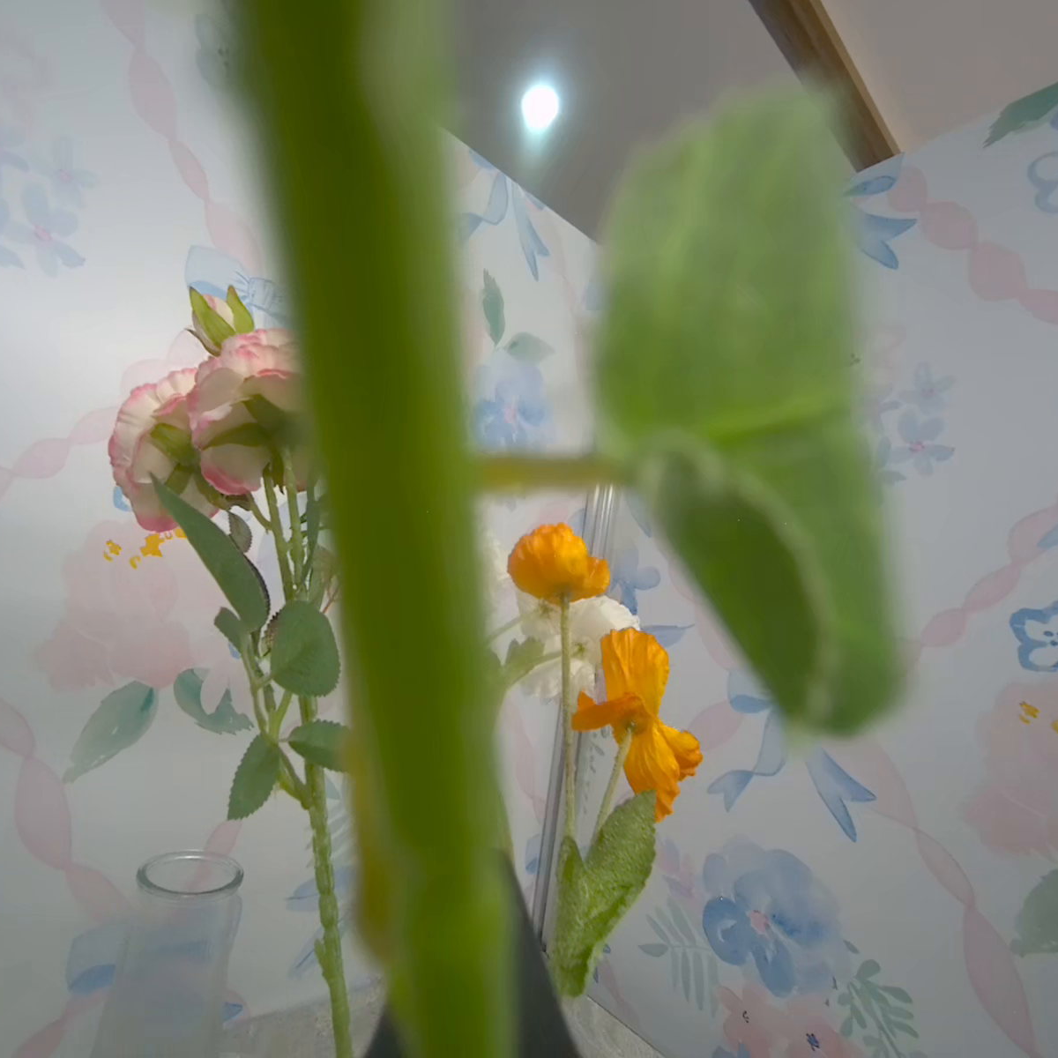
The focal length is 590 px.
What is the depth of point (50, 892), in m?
0.488
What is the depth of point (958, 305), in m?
0.589
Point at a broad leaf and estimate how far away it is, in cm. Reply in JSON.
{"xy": [122, 718], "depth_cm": 52.2}
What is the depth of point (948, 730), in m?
0.546
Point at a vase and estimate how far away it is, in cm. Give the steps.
Location: (162, 1019)
Edge pixels: (123, 950), (227, 967)
Apparent size = √((227 − 123)² + (967 − 950)²) = 105 px
Physical size ≈ 6.5 cm
Distance = focal length × physical size ÷ apparent size = 590 × 6.5 ÷ 105 = 36.5 cm
